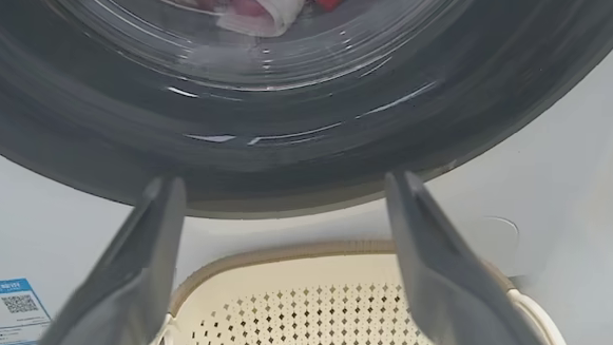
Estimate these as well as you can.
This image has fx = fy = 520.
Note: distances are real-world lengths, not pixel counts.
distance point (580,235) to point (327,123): 44.6 cm.
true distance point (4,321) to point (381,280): 32.5 cm.
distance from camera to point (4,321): 45.3 cm.
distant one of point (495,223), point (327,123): Point (495,223).
